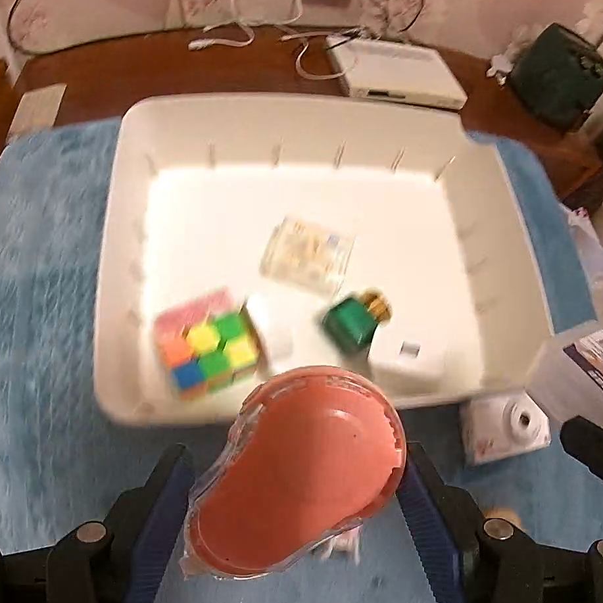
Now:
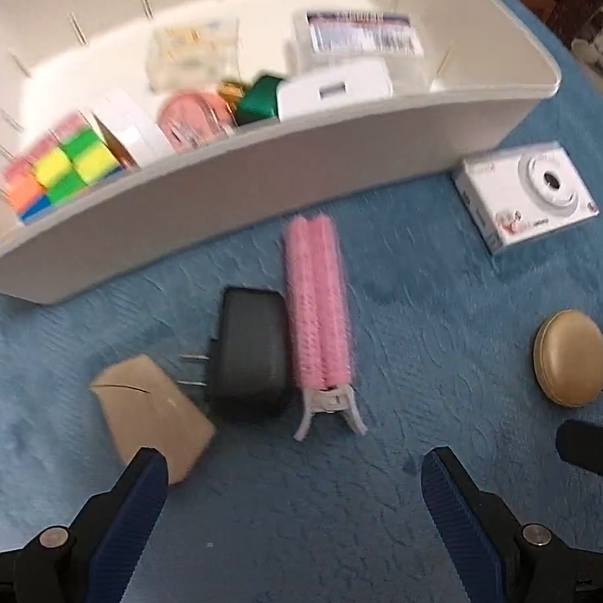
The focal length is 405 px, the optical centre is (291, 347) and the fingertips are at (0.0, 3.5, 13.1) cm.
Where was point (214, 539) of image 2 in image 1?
[242, 601]
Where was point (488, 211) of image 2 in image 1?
[473, 437]
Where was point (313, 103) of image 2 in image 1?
[394, 356]
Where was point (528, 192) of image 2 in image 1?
[505, 427]
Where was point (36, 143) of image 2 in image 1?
[188, 304]
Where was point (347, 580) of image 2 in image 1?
out of view
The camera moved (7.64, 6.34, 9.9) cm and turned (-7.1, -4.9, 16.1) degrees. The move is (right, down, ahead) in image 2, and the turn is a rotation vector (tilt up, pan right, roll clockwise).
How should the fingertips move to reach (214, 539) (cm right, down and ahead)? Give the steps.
Match in image 1: (242, 601)
Lens distortion: too large to triangulate
Depth by eye ≈ 18.2 cm
Right of the camera ≈ -3.8 cm
Down from the camera ≈ 9.5 cm
From the fingertips = (right, down, depth) - fingertips = (-3.8, 9.5, 18.2) - (0.0, 3.5, 13.1) = (-3.8, 6.0, 5.1) cm
Would the fingertips close on that exact spot? no
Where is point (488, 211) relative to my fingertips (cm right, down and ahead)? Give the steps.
Match in image 1: (473, 437)
Lens distortion: too large to triangulate
Depth by eye ≈ 19.1 cm
Right of the camera ≈ 10.6 cm
Down from the camera ≈ -7.4 cm
From the fingertips = (right, down, depth) - fingertips = (10.6, -7.4, 19.1) - (0.0, 3.5, 13.1) = (10.6, -10.9, 6.0) cm
Would the fingertips close on that exact spot? no
